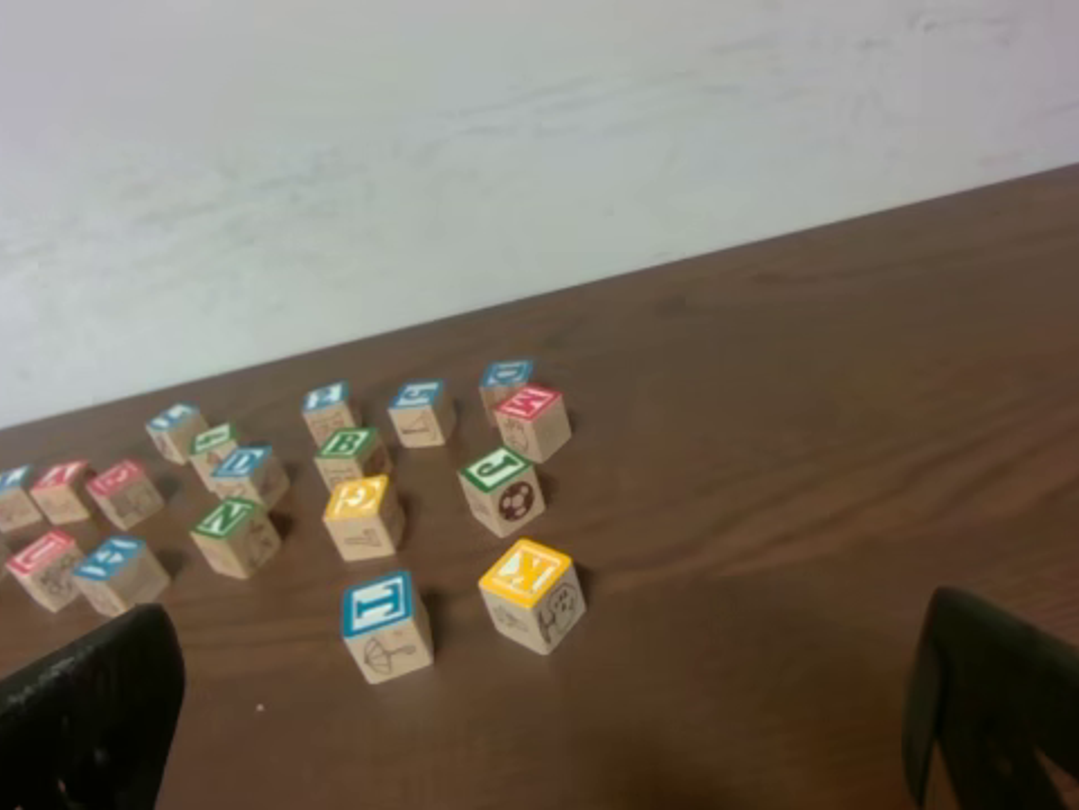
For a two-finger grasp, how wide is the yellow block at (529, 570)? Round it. Approx. 1 in.
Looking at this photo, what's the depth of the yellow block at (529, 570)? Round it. Approx. 12 in.
